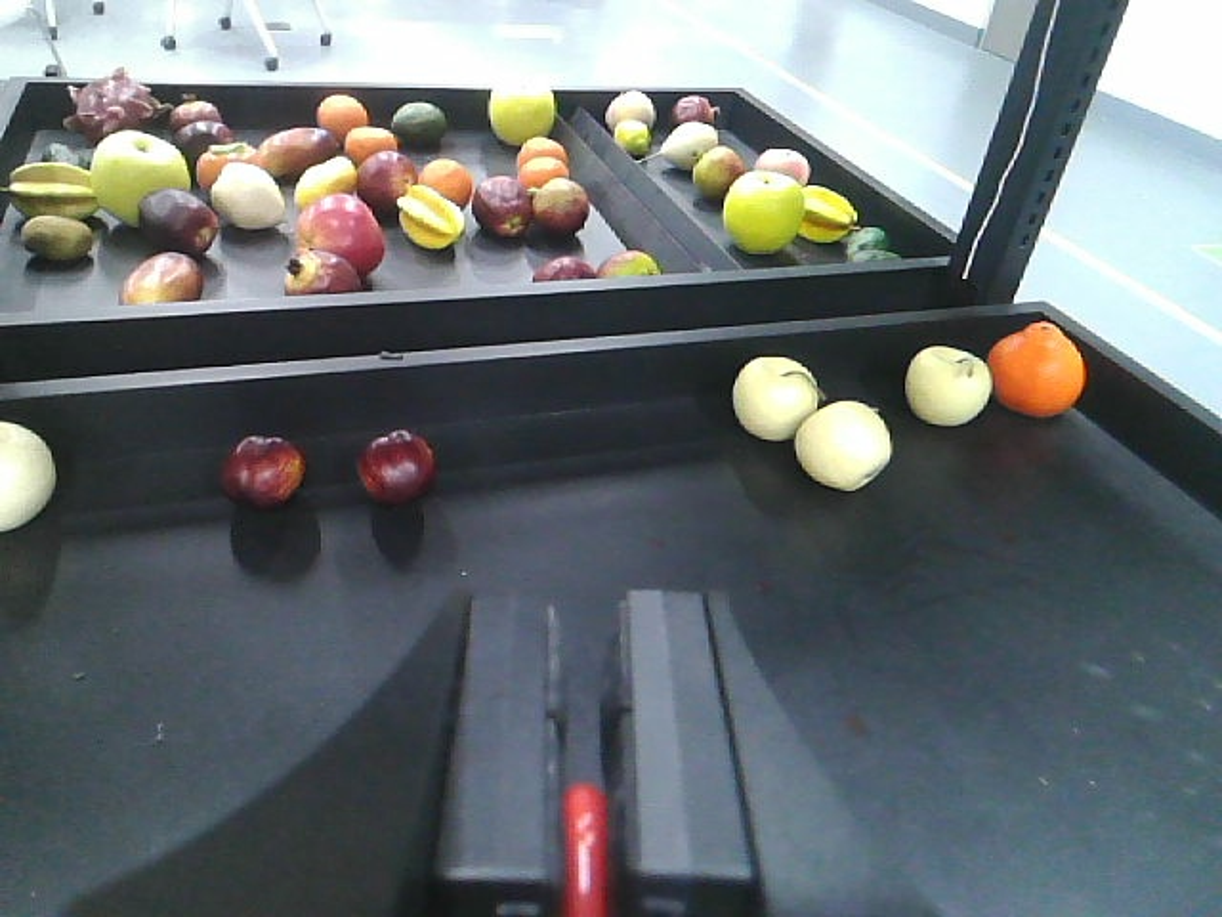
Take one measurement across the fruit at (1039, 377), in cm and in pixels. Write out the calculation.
Real size ~ 9.1 cm
Edges: (1018, 332), (1056, 413)
Size in the image = sqrt((1056 - 1018)**2 + (413 - 332)**2) = 89 px
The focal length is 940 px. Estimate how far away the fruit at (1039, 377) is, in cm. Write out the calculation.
Depth = focal length * real size / size in the image = 940 * 9.1 / 89 = 96.1 cm
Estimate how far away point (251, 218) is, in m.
1.159
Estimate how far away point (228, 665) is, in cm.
64.1
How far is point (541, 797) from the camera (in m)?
0.081
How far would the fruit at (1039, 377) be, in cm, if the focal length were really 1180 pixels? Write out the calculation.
Depth = focal length * real size / size in the image = 1180 * 9.1 / 89 = 120.7 cm
